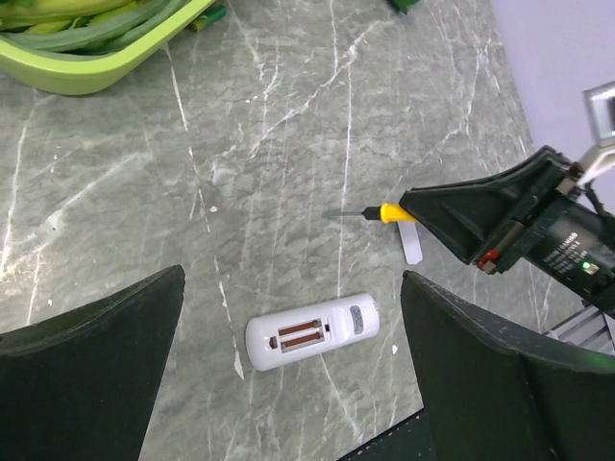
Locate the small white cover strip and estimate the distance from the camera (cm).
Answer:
[411,240], 45.0 cm

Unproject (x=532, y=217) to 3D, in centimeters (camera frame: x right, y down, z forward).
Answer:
(16.7, -1.1, 27.4)

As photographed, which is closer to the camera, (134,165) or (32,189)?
(32,189)

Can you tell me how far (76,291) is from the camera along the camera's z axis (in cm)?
27.5

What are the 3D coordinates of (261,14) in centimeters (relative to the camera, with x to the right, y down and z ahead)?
(-4.9, -24.0, 41.0)

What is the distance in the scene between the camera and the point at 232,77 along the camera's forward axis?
377 millimetres

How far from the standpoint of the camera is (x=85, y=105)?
0.30 meters

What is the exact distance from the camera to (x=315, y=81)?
43.0cm

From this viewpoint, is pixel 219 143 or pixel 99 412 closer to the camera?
pixel 99 412

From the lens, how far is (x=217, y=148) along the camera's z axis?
0.35 m

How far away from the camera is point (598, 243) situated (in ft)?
0.86

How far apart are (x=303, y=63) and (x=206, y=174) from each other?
184mm

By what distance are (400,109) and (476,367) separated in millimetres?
459

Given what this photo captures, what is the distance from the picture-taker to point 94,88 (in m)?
0.29

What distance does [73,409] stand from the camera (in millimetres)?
79

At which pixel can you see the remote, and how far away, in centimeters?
(312,331), 34.5 centimeters

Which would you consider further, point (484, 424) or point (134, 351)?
point (134, 351)

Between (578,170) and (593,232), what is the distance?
4.6 cm

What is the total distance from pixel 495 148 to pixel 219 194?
45.9 cm
